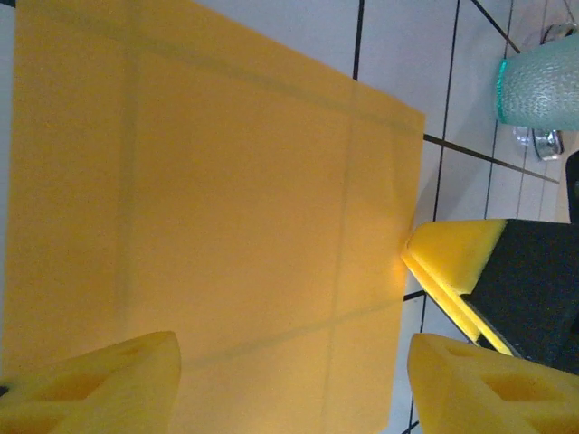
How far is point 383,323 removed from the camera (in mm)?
208

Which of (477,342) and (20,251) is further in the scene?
(477,342)

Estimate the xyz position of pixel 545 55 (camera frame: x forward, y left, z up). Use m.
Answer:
(0.259, -0.188, 0.120)

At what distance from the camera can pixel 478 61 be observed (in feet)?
0.852

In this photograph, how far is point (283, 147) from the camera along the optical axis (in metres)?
0.139

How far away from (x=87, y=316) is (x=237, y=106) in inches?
3.14

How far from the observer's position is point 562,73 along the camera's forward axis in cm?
24.8

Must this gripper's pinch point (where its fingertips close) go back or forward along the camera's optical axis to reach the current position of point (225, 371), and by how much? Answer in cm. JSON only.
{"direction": "forward", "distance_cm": 3.9}

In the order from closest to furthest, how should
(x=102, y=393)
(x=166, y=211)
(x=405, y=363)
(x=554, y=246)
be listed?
1. (x=102, y=393)
2. (x=166, y=211)
3. (x=554, y=246)
4. (x=405, y=363)

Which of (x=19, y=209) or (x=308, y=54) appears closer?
(x=19, y=209)

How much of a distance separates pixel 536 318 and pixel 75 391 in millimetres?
143

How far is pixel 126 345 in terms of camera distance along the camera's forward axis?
0.268ft

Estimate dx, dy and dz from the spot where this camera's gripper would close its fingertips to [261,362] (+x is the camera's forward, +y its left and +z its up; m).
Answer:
(0.051, 0.012, -0.024)

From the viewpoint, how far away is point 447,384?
7.3 centimetres

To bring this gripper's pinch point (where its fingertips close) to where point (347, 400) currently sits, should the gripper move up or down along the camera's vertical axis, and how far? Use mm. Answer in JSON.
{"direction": "down", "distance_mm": 64}

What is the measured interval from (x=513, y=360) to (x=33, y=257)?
0.369 ft

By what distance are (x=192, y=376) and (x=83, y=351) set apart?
3.9cm

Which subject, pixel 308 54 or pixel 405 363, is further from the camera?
pixel 405 363

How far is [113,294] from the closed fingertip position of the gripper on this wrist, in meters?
0.053

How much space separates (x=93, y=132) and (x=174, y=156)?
23 millimetres

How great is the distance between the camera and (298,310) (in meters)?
0.156

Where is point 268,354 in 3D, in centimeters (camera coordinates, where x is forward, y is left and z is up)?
(14.7, 0.8, -5.6)

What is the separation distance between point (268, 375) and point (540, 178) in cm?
43.8

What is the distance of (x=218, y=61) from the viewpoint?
11.5 centimetres

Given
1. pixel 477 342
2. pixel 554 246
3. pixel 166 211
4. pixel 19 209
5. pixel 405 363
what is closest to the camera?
pixel 19 209

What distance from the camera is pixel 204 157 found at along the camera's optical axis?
0.116m

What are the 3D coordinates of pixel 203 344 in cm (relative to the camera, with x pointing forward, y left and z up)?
(12.4, 3.0, -4.4)
